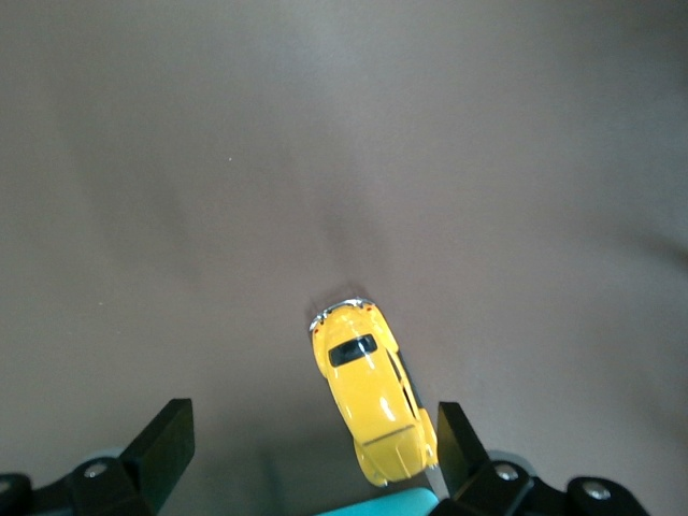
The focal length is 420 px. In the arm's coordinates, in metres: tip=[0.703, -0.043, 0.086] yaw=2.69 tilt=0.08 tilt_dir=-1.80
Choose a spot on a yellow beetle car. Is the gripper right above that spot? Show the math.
Yellow beetle car: pixel (359, 360)
Where the gripper would land: (328, 363)
Error right in the picture ≈ 0.018 m
Error up in the picture ≈ 0.002 m
Picture right, in the arm's axes = (cos(yaw), sin(yaw)) = (cos(2.69), sin(2.69)) = (-0.900, 0.436)
Picture up, in the arm's axes = (-sin(yaw), cos(yaw)) = (-0.436, -0.900)
Move = error right · picture right + error up · picture up = 0.018 · (-0.900, 0.436) + 0.002 · (-0.436, -0.900) = (-0.017, 0.006) m
Target = tip + move = (0.703, -0.043) + (-0.017, 0.006) = (0.686, -0.037) m
Length of the move = √((-0.017)² + 0.006²) = 0.018 m
Lined up (within 0.02 m)? 0.018 < 0.02, so yes
